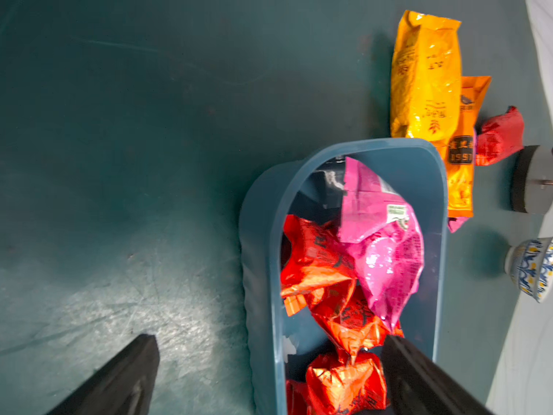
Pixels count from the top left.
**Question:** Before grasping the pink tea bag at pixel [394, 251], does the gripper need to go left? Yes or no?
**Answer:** No

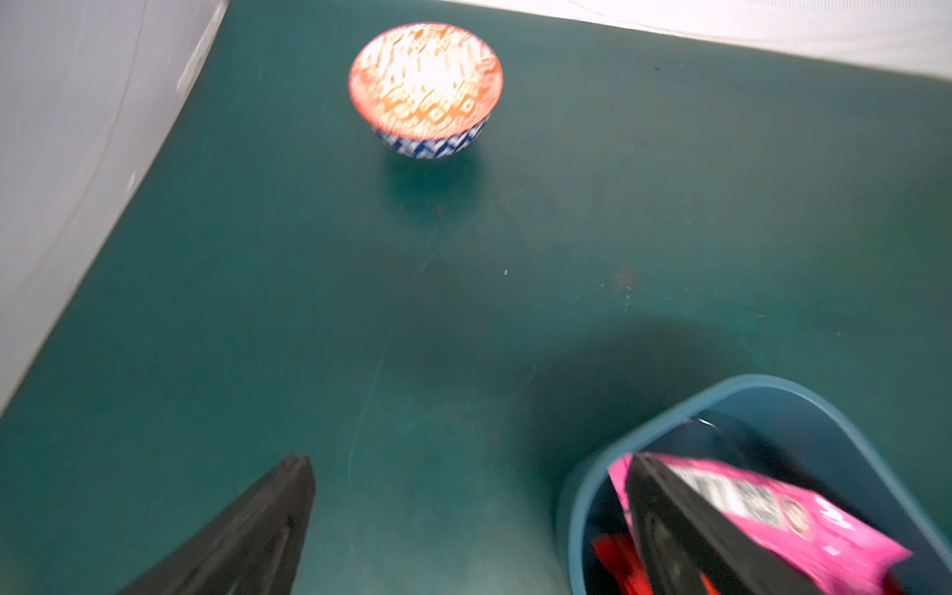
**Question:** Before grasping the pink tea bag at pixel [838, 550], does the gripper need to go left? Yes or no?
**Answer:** No

